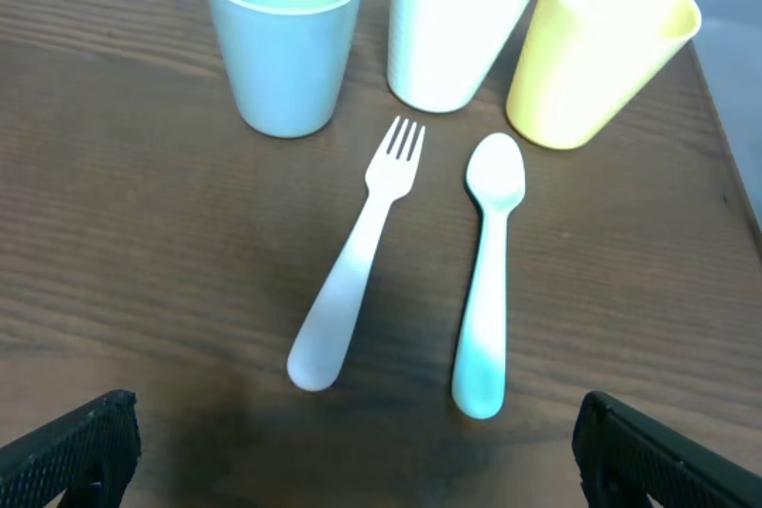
| gripper lateral delta to the fork at (316, 354) | left 1.3 cm |
| left-right and up-down from the tool axis to the spoon at (496, 175) | right 8.1 cm / up 0.0 cm |
| left or right from the jaws to the blue cup at (285, 37) | left |
| the blue cup at (285, 37) axial distance ahead of gripper | 14.7 cm |
| the blue cup at (285, 37) up/down offset (gripper frame) | up 7.0 cm |
